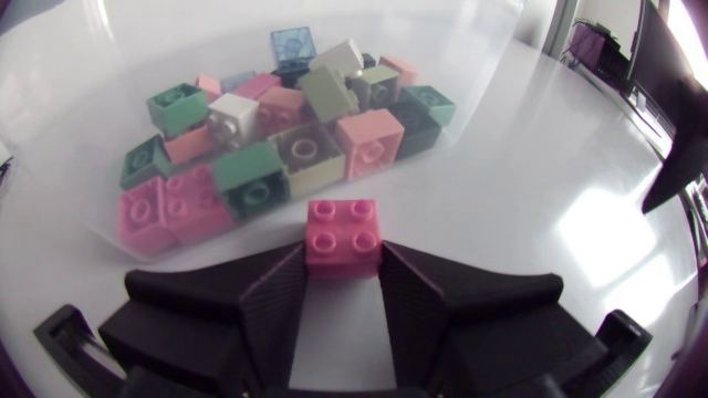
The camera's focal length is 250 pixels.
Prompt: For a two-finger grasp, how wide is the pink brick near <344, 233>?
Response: 31 mm

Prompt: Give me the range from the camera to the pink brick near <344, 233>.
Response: 102 mm

